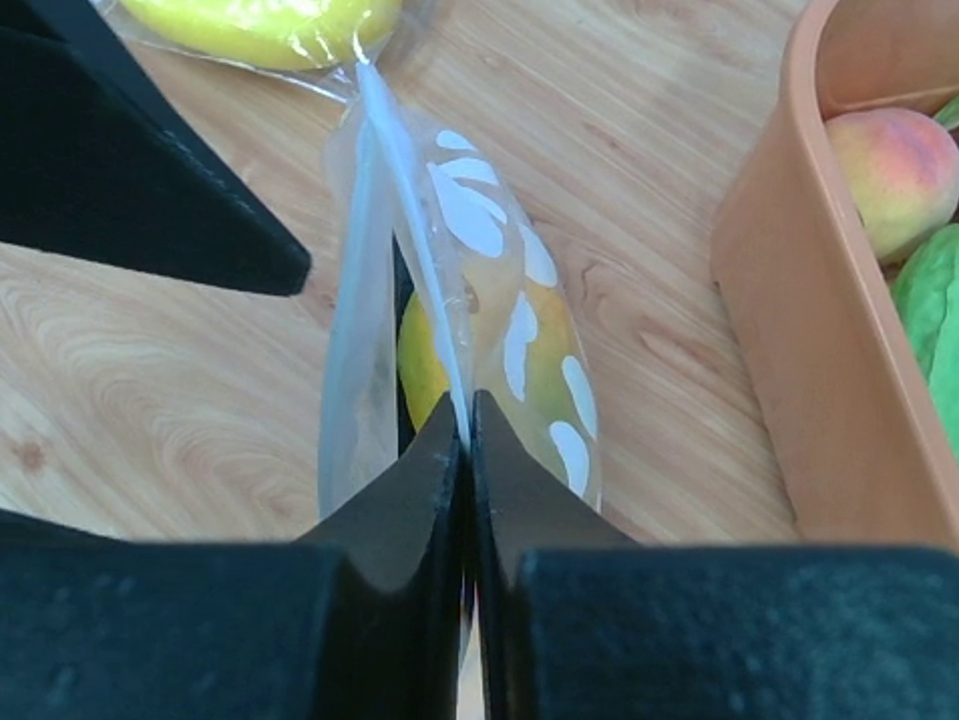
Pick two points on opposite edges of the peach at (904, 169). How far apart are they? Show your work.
True size ≈ 6.1 cm
Edge pixels: (880, 109), (929, 233)
Size in the image = √((929 − 880)² + (233 − 109)²) = 133 px
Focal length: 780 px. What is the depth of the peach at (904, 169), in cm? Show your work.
Depth = focal length × true size ÷ size in the image = 780 × 6.1 ÷ 133 = 35.8 cm
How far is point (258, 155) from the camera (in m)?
0.437
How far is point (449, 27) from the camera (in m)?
0.468
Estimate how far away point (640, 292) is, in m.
0.422
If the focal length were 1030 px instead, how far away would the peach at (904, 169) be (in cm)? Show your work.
Depth = focal length × true size ÷ size in the image = 1030 × 6.1 ÷ 133 = 47.2 cm
